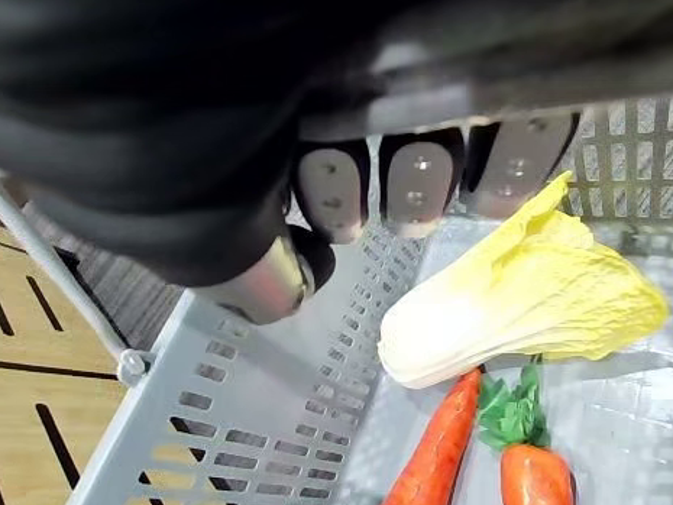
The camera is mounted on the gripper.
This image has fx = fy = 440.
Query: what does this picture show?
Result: a black and grey robot hand reaching over a grey plastic basket that holds a napa cabbage and two carrots.
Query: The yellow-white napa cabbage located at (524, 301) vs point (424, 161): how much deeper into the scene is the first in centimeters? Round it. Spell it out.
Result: seventeen centimetres
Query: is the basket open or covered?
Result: it's open at the top, with no lid on it.
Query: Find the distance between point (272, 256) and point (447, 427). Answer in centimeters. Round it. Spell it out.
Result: twenty-five centimetres
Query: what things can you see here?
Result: napa cabbage, two carrots, plastic basket, robot fingers, slatted wood surface
